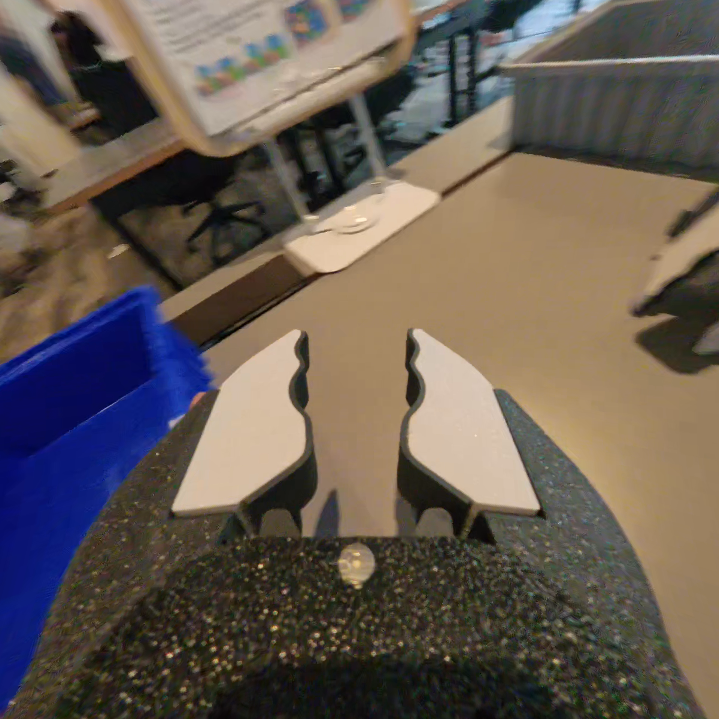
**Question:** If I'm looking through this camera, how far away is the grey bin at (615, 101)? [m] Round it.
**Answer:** 0.37 metres

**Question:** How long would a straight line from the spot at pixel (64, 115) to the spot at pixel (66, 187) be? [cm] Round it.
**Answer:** 390 centimetres

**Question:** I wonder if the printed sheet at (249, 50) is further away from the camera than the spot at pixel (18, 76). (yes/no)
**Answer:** no

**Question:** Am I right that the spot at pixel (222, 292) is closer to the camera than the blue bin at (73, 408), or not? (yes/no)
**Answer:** no

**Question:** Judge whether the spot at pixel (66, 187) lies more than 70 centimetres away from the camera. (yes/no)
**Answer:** yes

